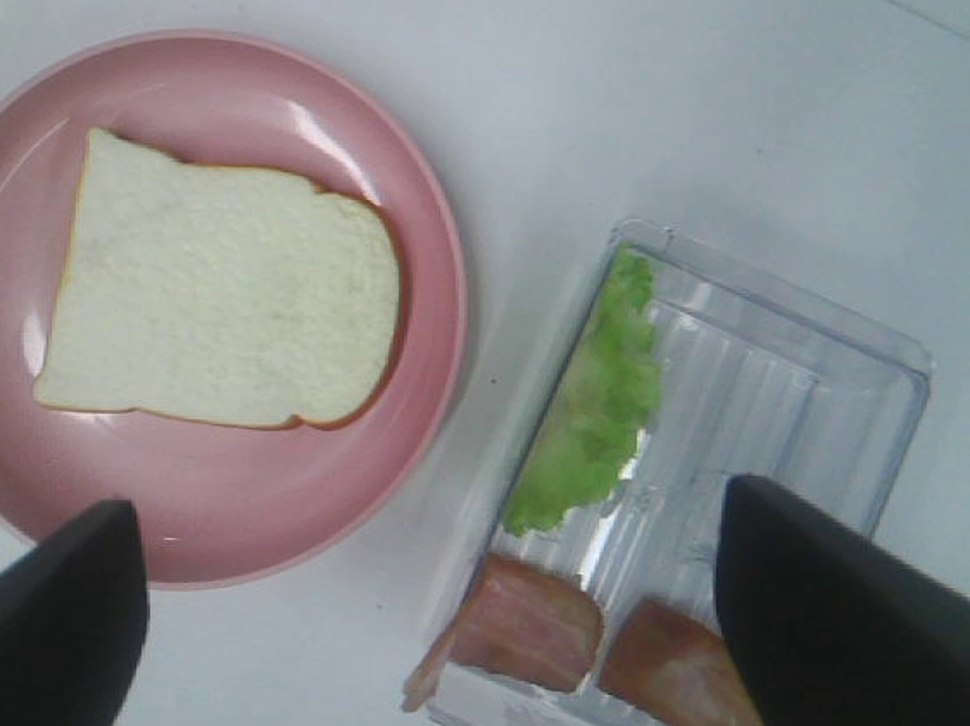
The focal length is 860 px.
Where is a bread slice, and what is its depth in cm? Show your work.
Pixel: (228, 295)
Edge pixels: (65, 265), (393, 335)
Size in the image = sqrt((393 - 65)^2 + (335 - 265)^2) = 335 px
Physical size: about 12.5 cm
Distance = focal length * physical size / size in the image = 860 * 12.5 / 335 = 32.1 cm
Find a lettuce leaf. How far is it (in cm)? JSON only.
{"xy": [608, 392], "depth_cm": 28.5}
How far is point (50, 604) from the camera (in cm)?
9.3
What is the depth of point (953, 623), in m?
0.08
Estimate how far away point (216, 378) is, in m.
0.33
